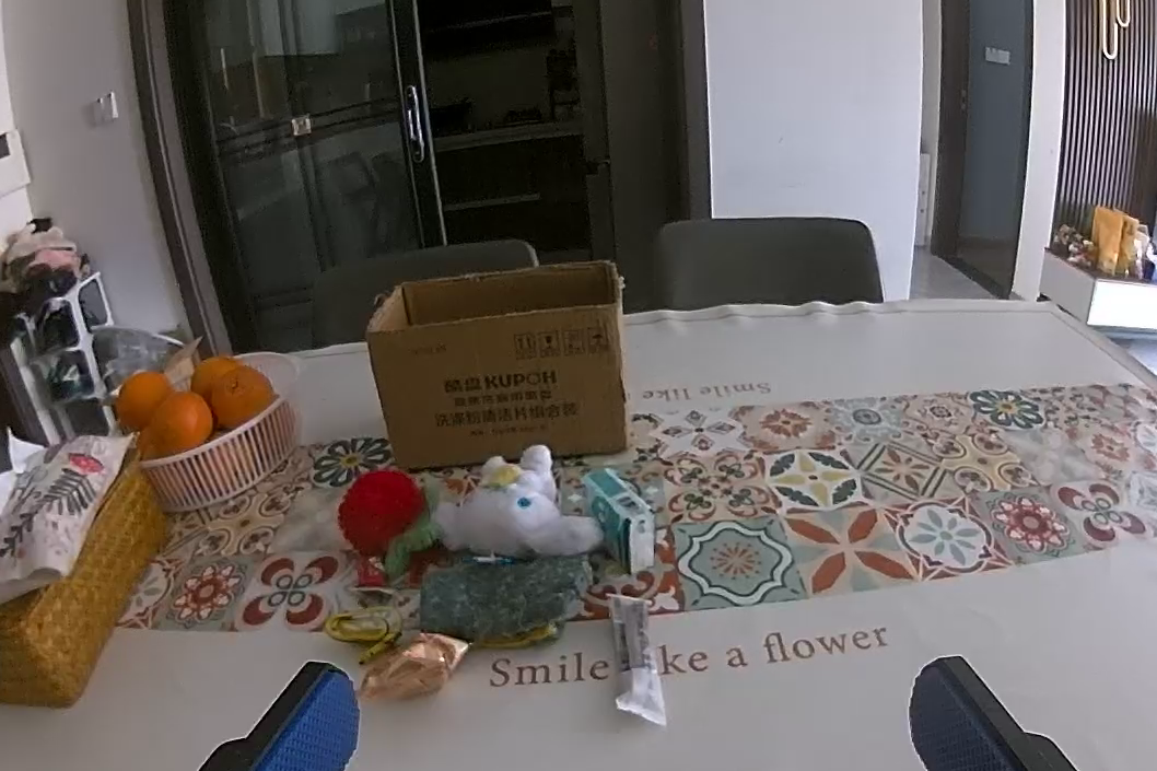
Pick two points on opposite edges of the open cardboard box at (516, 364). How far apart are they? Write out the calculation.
Real size ≈ 23.0 cm
Endpoints: (374, 378), (623, 355)
Apparent size = √((623 − 374)² + (378 − 355)²) = 250 px
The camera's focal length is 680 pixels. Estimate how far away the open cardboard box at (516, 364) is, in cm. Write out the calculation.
Distance from the camera = focal length × real size ÷ apparent size = 680 × 23.0 ÷ 250 = 62.6 cm
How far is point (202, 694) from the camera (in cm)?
41.6
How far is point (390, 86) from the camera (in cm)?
152.3
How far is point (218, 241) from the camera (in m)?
1.690
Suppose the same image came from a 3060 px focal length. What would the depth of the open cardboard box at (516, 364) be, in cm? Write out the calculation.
Distance from the camera = focal length × real size ÷ apparent size = 3060 × 23.0 ÷ 250 = 281.5 cm
